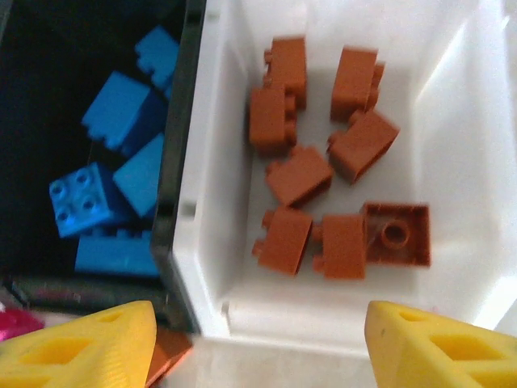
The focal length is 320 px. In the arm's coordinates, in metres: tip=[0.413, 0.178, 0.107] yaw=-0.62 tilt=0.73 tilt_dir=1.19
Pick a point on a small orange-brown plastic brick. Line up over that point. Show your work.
Small orange-brown plastic brick: pixel (287, 225)
Spot straight below the gripper: (283, 304)
Offset right in the picture ~ 0.002 m
Offset up in the picture ~ 0.037 m
Picture right, in the arm's axes = (cos(yaw), sin(yaw)) = (cos(-0.62), sin(-0.62)) = (0.814, -0.581)
Picture up, in the arm's axes = (-sin(yaw), cos(yaw)) = (0.581, 0.814)
Move = offset right * picture right + offset up * picture up = 0.002 * (0.814, -0.581) + 0.037 * (0.581, 0.814) = (0.023, 0.029) m
New position = tip + move = (0.413, 0.178) + (0.023, 0.029) = (0.436, 0.207) m
Distance to move = sqrt(0.023**2 + 0.029**2) = 0.037 m
Already lined up (within 0.02 m)? 0.037 >= 0.02, so no
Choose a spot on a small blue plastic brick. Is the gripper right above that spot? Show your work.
Small blue plastic brick: pixel (126, 115)
Spot straight below the gripper: (283, 304)
Offset right in the picture ~ -0.094 m
Offset up in the picture ~ 0.108 m
Picture right, in the arm's axes = (cos(yaw), sin(yaw)) = (cos(-0.62), sin(-0.62)) = (0.814, -0.581)
Picture up, in the arm's axes = (-sin(yaw), cos(yaw)) = (0.581, 0.814)
Move = offset right * picture right + offset up * picture up = -0.094 * (0.814, -0.581) + 0.108 * (0.581, 0.814) = (-0.014, 0.143) m
New position = tip + move = (0.413, 0.178) + (-0.014, 0.143) = (0.399, 0.321) m
Distance to move = sqrt((-0.014)**2 + 0.143**2) = 0.144 m
Lined up (within 0.02 m)? 0.144 >= 0.02, so no
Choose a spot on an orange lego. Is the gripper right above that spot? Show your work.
Orange lego: pixel (359, 70)
Spot straight below the gripper: (283, 304)
Offset right in the picture ~ 0.043 m
Offset up in the picture ~ 0.120 m
Picture right, in the arm's axes = (cos(yaw), sin(yaw)) = (cos(-0.62), sin(-0.62)) = (0.814, -0.581)
Picture up, in the arm's axes = (-sin(yaw), cos(yaw)) = (0.581, 0.814)
Move = offset right * picture right + offset up * picture up = 0.043 * (0.814, -0.581) + 0.120 * (0.581, 0.814) = (0.105, 0.073) m
New position = tip + move = (0.413, 0.178) + (0.105, 0.073) = (0.518, 0.251) m
Distance to move = sqrt(0.105**2 + 0.073**2) = 0.128 m
Lined up (within 0.02 m)? 0.128 >= 0.02, so no
